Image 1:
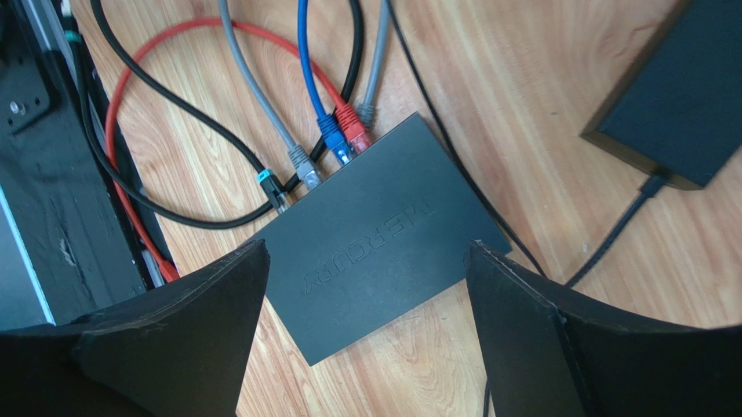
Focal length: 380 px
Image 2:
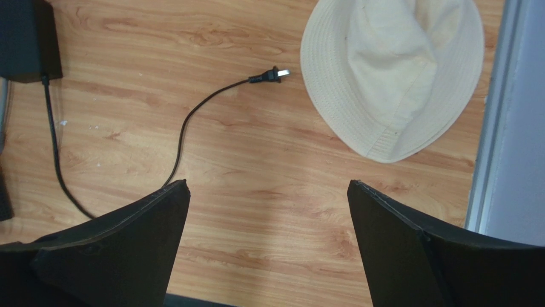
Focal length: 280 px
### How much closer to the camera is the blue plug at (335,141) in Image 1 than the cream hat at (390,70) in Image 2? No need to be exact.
65 mm.

